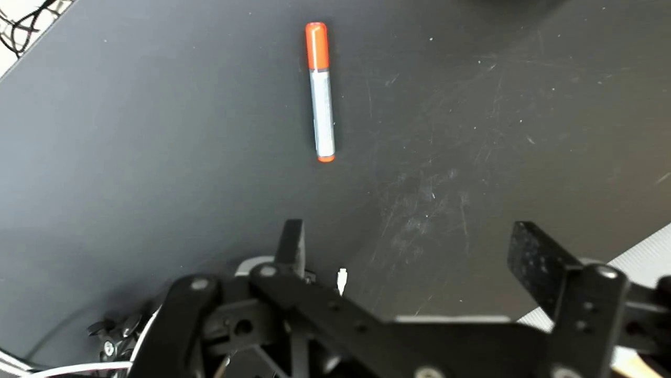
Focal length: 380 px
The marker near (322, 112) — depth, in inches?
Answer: The camera is 14.3 in from the marker near (322, 112).
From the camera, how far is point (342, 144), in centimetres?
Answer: 40.2 cm.
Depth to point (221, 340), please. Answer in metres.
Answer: Close to 0.112 m.
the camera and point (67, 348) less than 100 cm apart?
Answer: Yes.
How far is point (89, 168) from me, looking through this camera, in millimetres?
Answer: Roughly 359 mm from the viewpoint.
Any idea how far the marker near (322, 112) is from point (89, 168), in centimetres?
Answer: It comes to 22.3 cm.
